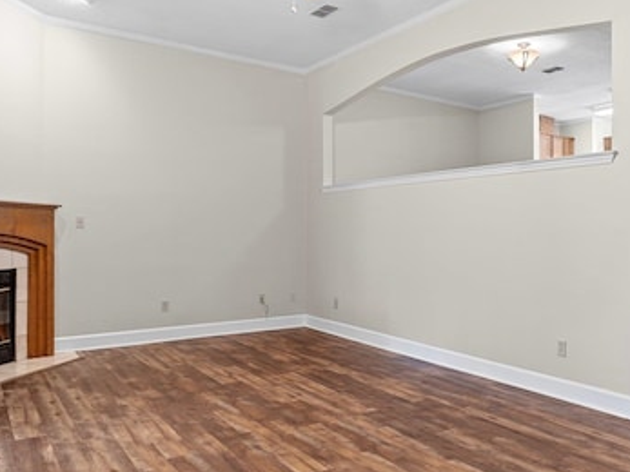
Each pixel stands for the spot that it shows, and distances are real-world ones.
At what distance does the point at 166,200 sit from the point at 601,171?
452 cm

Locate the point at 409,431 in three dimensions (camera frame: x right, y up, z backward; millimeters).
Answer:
(585, -1188, -3393)

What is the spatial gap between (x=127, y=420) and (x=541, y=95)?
713 centimetres

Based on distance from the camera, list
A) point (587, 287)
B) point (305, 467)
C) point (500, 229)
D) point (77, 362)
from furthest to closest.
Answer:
point (77, 362), point (500, 229), point (587, 287), point (305, 467)

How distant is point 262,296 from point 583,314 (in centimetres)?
406

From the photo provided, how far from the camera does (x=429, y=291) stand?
5225 mm

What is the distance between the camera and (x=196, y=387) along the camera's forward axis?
455 cm

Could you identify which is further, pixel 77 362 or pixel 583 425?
pixel 77 362

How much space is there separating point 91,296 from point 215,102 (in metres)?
2.49

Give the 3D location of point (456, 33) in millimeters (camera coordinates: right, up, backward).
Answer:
(1273, 1812, -4867)

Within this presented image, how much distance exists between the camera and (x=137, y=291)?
6.24 m

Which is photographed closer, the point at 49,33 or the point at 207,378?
the point at 207,378

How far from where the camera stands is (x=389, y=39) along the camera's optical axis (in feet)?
18.9

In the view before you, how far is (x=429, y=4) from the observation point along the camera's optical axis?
195 inches

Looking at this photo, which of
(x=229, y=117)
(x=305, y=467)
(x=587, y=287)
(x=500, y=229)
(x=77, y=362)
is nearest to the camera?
(x=305, y=467)

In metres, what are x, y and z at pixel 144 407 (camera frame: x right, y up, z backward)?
(-1.14, -1.18, -4.10)

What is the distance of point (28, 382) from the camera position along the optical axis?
16.1 feet

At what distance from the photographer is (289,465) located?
299 cm

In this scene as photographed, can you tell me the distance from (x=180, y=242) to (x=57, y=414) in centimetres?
270

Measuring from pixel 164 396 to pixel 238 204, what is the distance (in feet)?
9.64

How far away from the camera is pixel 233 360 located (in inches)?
213

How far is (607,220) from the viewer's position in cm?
357

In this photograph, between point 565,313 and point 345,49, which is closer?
point 565,313
